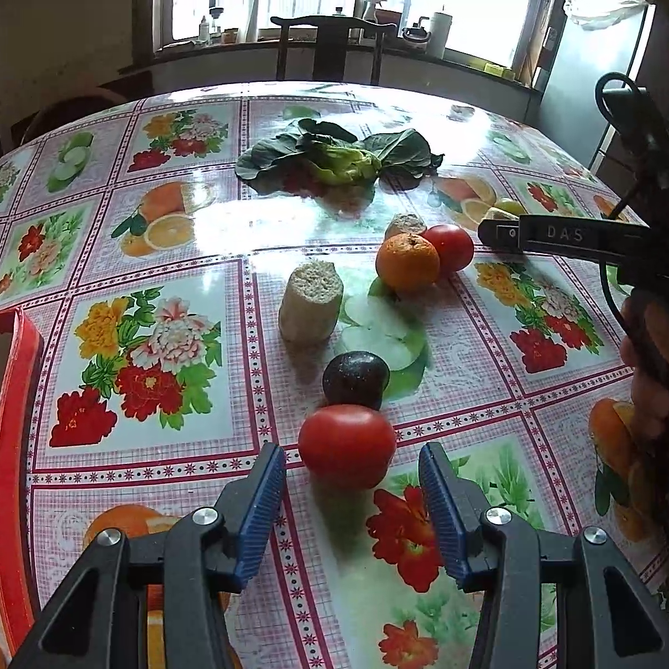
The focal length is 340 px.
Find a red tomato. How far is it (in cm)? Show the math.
Position in the image: (345, 443)
Opposite edges: (300, 432), (391, 459)
Size in the image = sqrt((391 - 300)**2 + (459 - 432)**2) = 95 px
True size ~ 3.2 cm
Distance = focal length * true size / size in the image = 340 * 3.2 / 95 = 11.5 cm
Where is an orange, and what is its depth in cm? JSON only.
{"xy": [406, 263], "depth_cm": 17.2}
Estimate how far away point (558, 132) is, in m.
1.060
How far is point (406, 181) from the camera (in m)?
0.262
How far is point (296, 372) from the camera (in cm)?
15.1
